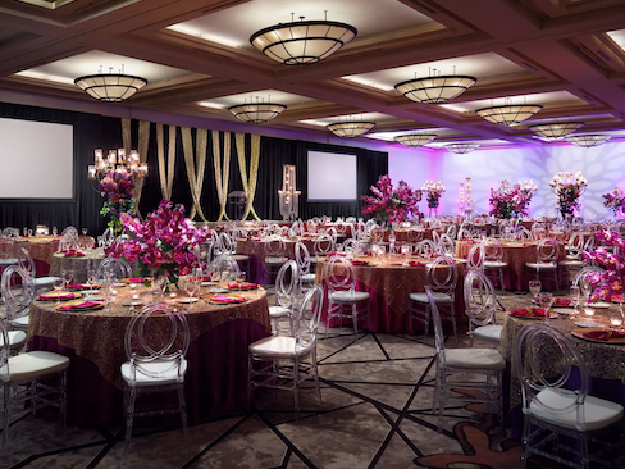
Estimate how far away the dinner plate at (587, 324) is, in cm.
337.9
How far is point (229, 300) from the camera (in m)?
4.047
